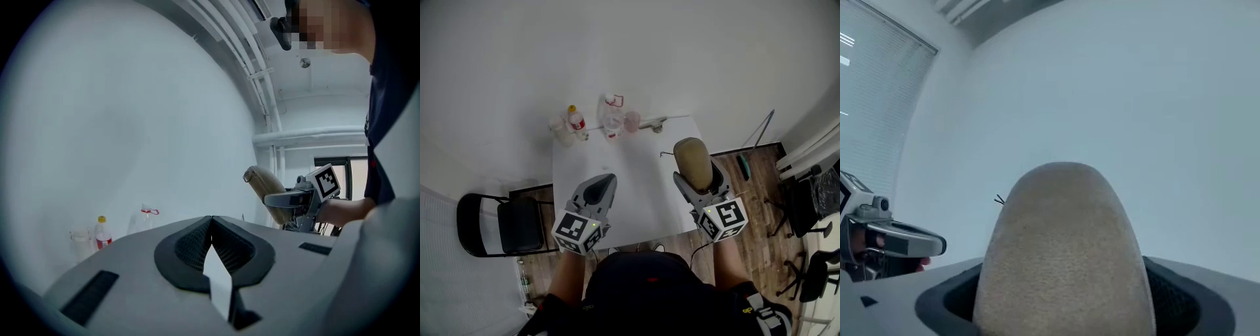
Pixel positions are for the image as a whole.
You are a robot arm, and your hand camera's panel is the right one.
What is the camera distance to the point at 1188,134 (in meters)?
0.42

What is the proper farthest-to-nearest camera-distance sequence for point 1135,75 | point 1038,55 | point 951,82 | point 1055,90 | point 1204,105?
point 951,82
point 1038,55
point 1055,90
point 1135,75
point 1204,105

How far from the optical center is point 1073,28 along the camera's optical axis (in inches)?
31.28

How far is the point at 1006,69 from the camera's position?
99.7 centimetres

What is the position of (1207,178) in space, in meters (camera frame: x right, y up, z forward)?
(0.480, -0.027, 0.361)

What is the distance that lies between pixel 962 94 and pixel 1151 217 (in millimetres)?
1490

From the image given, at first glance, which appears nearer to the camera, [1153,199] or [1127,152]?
[1153,199]

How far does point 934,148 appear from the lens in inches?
44.87

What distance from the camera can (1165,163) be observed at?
0.44 m

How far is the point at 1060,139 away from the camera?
65.2 centimetres

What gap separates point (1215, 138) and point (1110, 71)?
0.49 m

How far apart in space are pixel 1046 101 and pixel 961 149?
0.65 meters

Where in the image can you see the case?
(1062, 272)

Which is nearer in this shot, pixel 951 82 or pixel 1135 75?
pixel 1135 75

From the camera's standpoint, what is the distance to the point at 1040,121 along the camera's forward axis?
728mm

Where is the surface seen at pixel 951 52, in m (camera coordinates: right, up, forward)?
(-0.934, 1.068, 1.235)

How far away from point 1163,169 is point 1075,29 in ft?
2.99

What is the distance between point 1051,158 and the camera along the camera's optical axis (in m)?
0.65
